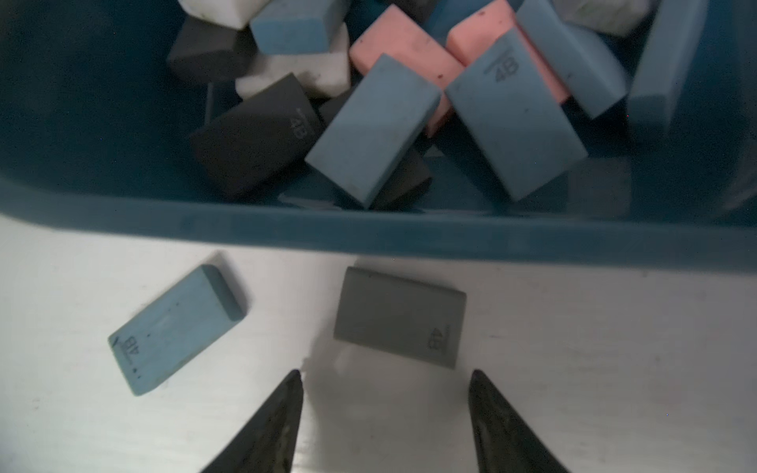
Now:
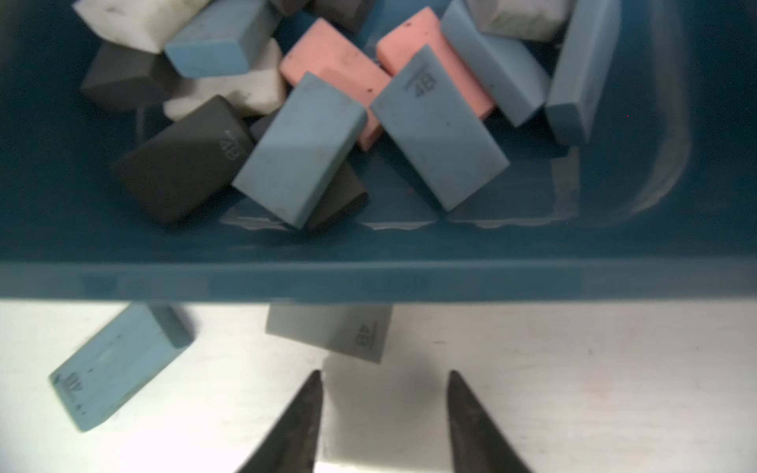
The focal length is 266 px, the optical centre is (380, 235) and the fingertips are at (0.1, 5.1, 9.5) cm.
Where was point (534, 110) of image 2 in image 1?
[616, 101]
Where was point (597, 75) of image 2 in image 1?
[684, 68]
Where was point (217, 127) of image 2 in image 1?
[289, 104]
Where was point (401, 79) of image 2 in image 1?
[482, 62]
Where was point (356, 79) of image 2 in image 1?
[426, 64]
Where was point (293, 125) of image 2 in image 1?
[367, 105]
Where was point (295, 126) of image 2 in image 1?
[370, 106]
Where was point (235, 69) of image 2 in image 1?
[314, 48]
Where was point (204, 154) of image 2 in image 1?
[275, 130]
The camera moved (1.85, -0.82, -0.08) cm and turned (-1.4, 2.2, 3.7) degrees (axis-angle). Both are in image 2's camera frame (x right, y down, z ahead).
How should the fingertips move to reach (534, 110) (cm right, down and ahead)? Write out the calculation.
Match in image 1: (616, 101)
Lens distortion: small
Without the rotation = (616, 101) rotated by (1.4, -2.2, -3.7) degrees = (592, 83)
Parallax in x = 592 − 534 = 58 px
Pixels from centre = 592 − 380 = 212 px
Depth = (focal length × move right − pixels from centre × move ahead) / parallax = (266 × 1.85 − 212 × (-0.08)) / 58 = (492.1 − (-16.96)) / 58 = 509.06 / 58 = 8.8 cm
Right of the camera ≈ 5.1 cm
Down from the camera ≈ -3.9 cm
From the fingertips = (right, down, depth) − fingertips = (5.1, -3.9, 8.8) − (0.1, 5.1, 9.5) = (5.0, -9.0, -0.7) cm
Between the fingers? no
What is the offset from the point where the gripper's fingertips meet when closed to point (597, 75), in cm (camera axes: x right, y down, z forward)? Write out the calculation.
Match in image 1: (684, 68)
Lens distortion: small
Without the rotation = (684, 68) rotated by (1.4, -2.2, -3.7) degrees = (655, 47)
Parallax in x = 655 − 597 = 58 px
Pixels from centre = 655 − 380 = 275 px
Depth = (focal length × move right − pixels from centre × move ahead) / parallax = (266 × 1.85 − 275 × (-0.08)) / 58 = (492.1 − (-22)) / 58 = 514.1 / 58 = 8.9 cm
Right of the camera ≈ 7.2 cm
Down from the camera ≈ -5.0 cm
From the fingertips = (right, down, depth) − fingertips = (7.2, -5.0, 8.9) − (0.1, 5.1, 9.5) = (7.1, -10.1, -0.6) cm
Between the fingers? no
